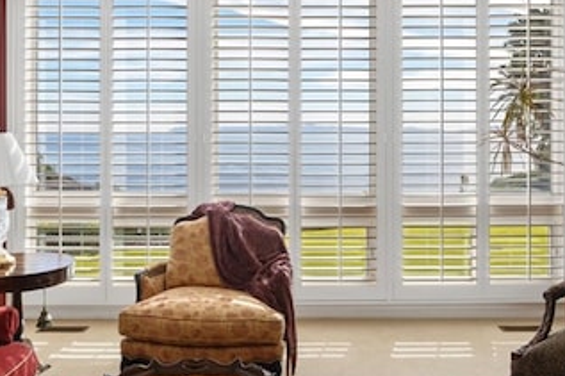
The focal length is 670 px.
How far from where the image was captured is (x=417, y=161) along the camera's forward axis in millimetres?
4906

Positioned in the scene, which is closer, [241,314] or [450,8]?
[241,314]

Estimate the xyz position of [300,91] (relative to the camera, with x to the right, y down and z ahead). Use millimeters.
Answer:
(128, -699, 4840)

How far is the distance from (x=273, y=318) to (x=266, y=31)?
2.29m

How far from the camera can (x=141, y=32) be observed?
190 inches

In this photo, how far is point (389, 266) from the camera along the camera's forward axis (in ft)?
16.4

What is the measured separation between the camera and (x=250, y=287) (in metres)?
3.81

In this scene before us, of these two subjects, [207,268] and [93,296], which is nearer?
[207,268]

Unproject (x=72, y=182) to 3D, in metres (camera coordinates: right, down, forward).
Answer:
(-1.53, -0.04, 4.90)

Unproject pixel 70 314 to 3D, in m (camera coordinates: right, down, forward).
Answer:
(-1.57, 0.93, 5.04)

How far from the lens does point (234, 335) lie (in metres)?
3.34

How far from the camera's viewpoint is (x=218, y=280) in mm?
3897

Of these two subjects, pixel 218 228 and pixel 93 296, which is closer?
pixel 218 228

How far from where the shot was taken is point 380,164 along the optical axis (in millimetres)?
4913

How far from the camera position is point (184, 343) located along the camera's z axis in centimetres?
335

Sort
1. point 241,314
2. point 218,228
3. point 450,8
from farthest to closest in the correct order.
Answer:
1. point 450,8
2. point 218,228
3. point 241,314

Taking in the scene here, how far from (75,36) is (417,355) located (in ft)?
10.5

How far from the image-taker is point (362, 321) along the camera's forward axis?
498 centimetres

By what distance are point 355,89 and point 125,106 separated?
167 centimetres

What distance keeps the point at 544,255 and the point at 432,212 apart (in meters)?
0.88

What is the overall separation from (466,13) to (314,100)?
1.27 meters

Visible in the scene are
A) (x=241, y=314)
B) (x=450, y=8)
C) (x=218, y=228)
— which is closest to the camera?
(x=241, y=314)

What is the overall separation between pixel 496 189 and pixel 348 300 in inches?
53.0
